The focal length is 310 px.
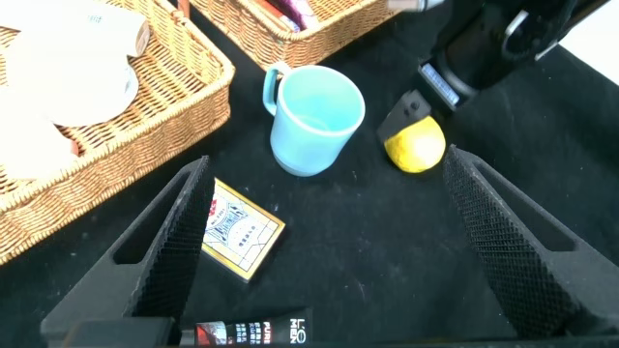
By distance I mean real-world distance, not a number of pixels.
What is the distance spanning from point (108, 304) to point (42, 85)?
0.317 meters

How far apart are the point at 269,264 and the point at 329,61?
0.294 meters

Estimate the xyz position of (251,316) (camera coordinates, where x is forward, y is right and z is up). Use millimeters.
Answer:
(266, -44, -123)

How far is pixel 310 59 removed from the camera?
1.347ft

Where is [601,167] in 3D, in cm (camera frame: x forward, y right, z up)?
(45.6, 43.8, 0.8)

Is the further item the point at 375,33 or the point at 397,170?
the point at 375,33

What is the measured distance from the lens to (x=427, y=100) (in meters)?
0.284

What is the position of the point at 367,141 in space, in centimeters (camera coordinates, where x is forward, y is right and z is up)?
(38.7, 7.8, 3.9)

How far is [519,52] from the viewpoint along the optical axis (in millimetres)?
229

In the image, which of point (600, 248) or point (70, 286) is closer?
point (70, 286)

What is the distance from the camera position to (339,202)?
1.109 ft

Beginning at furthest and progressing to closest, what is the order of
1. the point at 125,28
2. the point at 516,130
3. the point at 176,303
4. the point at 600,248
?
the point at 516,130, the point at 600,248, the point at 125,28, the point at 176,303

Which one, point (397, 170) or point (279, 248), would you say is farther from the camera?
point (397, 170)

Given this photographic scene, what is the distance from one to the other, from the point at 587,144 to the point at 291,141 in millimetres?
483

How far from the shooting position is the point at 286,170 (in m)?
0.341

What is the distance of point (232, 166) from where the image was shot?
0.331 metres

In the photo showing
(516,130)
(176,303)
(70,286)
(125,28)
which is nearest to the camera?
(176,303)

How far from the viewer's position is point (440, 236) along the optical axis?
343mm

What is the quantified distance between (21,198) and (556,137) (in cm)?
63.2

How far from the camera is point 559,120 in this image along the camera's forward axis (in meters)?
0.486

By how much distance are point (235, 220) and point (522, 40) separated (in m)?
0.269

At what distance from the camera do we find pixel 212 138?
34.2 centimetres

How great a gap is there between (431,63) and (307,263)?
217 millimetres
